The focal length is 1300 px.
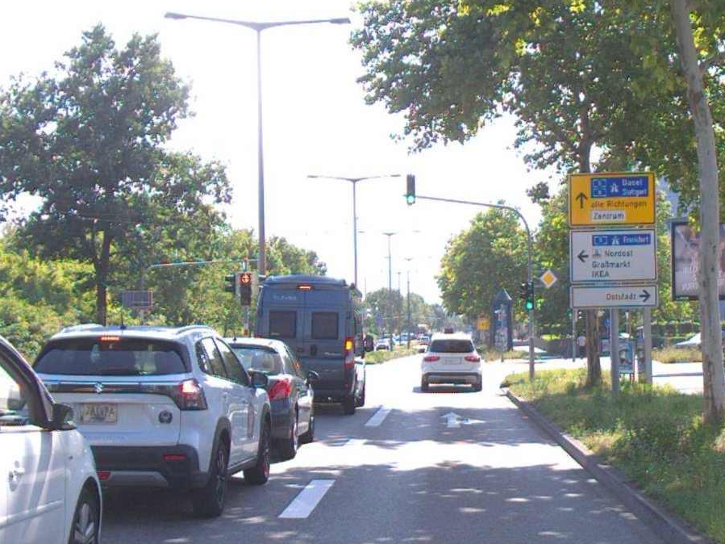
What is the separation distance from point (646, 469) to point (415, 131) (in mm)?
20520

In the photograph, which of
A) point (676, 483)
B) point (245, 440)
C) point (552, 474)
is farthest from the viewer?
point (552, 474)

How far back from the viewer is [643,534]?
10.2m

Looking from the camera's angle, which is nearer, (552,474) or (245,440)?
(245,440)

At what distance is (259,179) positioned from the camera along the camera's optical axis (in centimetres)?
3809

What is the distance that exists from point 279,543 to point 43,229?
7347cm

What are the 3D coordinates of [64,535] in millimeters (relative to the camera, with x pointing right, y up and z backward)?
(-1682, -1420, -7483)

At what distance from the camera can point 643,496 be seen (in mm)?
11421

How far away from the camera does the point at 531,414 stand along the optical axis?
26.1 meters

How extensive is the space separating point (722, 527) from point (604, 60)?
66.2ft

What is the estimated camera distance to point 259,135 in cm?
3819

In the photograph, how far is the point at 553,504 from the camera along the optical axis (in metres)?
12.1

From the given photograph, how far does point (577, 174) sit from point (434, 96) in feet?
12.7

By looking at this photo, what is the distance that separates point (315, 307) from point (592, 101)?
8693mm

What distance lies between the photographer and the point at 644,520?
11.0m

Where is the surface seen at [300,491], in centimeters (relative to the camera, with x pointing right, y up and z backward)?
(-61, -206, -1283)

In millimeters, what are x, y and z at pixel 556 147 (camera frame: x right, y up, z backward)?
(5094, 3138, -34139)

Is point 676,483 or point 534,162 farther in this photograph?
point 534,162

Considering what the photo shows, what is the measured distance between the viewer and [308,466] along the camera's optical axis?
15800 millimetres

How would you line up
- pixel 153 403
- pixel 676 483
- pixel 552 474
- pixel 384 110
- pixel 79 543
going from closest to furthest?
pixel 79 543
pixel 153 403
pixel 676 483
pixel 552 474
pixel 384 110

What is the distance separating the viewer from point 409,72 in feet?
100

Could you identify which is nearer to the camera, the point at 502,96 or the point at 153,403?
the point at 153,403

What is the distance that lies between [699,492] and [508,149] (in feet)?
70.3
